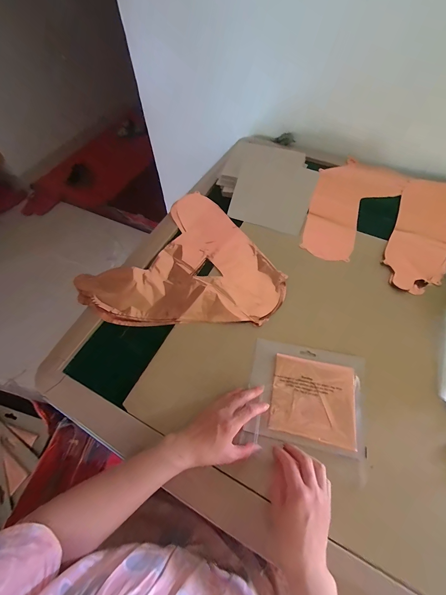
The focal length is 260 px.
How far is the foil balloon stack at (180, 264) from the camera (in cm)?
56.2
